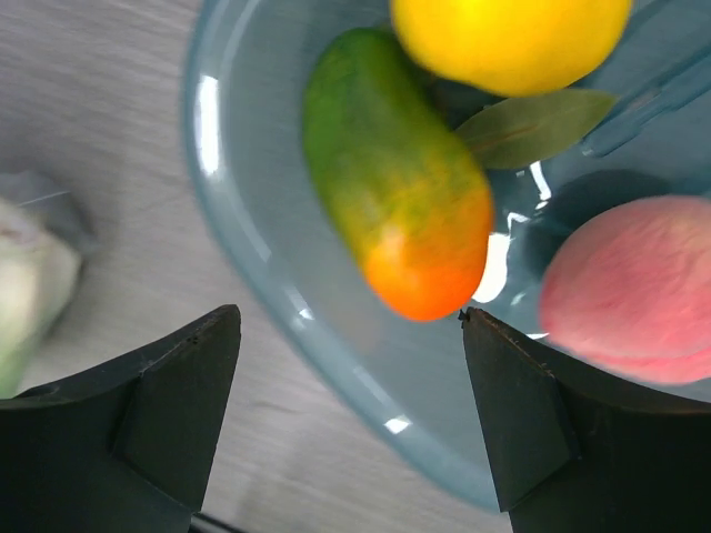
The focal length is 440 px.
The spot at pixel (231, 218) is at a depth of 24.9 cm.
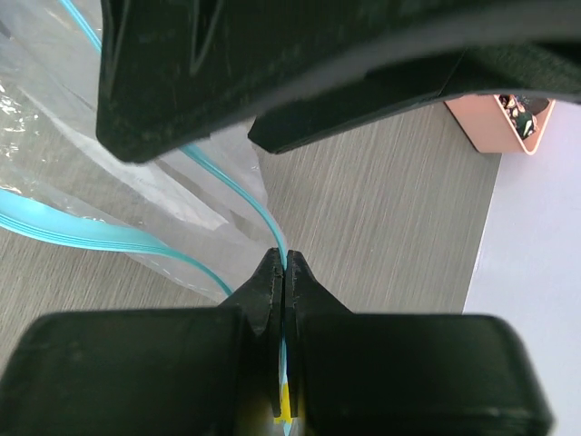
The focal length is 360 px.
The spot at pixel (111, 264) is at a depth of 31.6 cm.
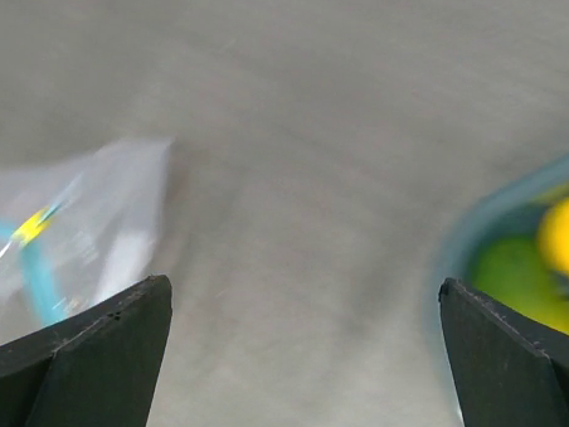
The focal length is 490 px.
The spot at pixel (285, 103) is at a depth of 40.5 cm.
